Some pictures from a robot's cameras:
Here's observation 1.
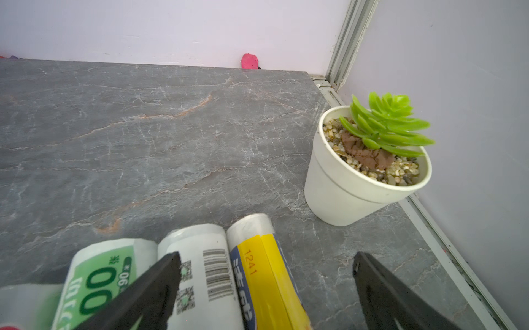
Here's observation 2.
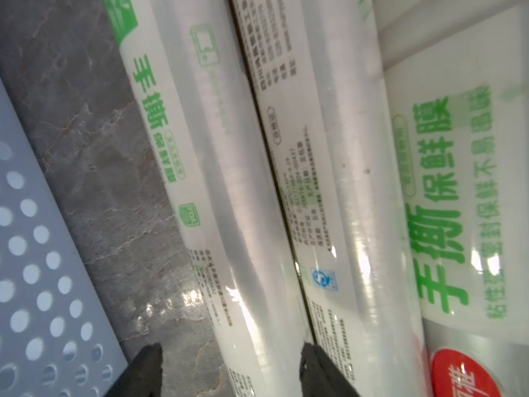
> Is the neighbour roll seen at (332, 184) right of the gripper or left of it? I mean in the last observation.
right
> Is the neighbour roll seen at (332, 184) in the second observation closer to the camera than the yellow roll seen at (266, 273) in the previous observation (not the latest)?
yes
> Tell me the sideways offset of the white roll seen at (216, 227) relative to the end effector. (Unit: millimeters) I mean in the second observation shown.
left: 5 millimeters
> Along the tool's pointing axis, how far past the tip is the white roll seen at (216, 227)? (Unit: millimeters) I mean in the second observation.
28 millimeters
